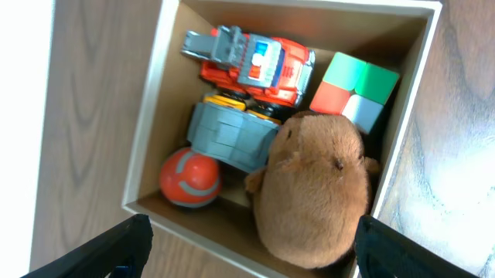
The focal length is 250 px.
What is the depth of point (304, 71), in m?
0.23
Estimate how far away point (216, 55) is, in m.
0.20
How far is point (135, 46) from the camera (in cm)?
34.6
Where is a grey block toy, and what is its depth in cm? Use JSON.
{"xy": [228, 135], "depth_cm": 21.4}
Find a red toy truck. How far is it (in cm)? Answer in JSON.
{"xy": [256, 66], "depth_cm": 20.0}
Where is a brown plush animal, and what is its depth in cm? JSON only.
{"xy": [316, 189], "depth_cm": 15.2}
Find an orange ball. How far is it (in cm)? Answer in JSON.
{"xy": [190, 177], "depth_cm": 21.7}
